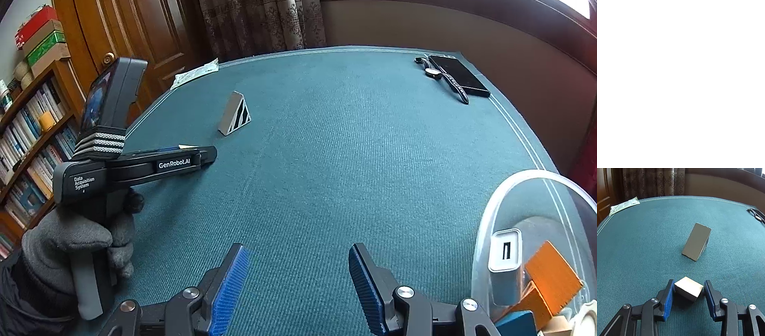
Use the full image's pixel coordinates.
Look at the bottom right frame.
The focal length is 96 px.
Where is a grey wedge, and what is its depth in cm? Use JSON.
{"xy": [696, 241], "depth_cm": 14.9}
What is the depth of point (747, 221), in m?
0.27
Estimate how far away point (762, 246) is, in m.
0.20
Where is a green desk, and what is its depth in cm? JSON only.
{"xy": [642, 248], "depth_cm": 16.5}
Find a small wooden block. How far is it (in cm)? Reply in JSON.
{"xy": [688, 290], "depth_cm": 10.2}
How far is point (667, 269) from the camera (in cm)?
14.2
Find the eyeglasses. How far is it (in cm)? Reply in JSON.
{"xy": [762, 219], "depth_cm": 28.9}
